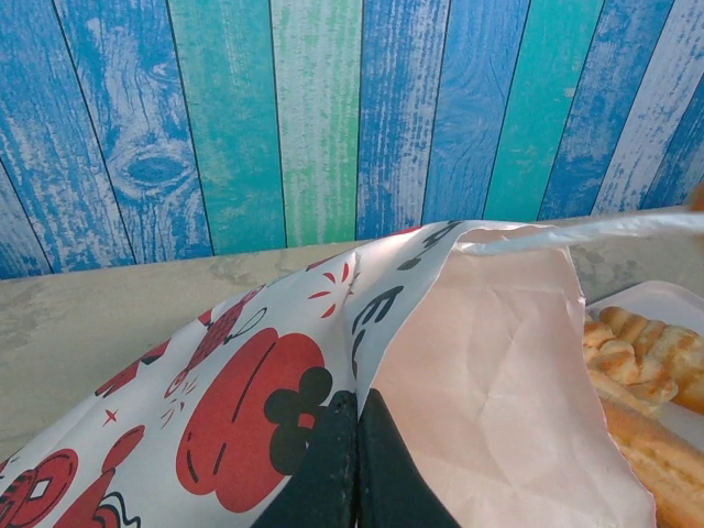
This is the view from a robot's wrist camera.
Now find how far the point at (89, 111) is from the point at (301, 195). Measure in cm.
around 24.1 cm

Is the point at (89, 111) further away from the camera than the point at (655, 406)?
yes

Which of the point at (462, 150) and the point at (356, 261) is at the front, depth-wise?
the point at (356, 261)

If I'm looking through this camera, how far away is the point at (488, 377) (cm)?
around 16.8 cm

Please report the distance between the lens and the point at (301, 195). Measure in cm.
around 54.1 cm

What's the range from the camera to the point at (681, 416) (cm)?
around 37.1 cm

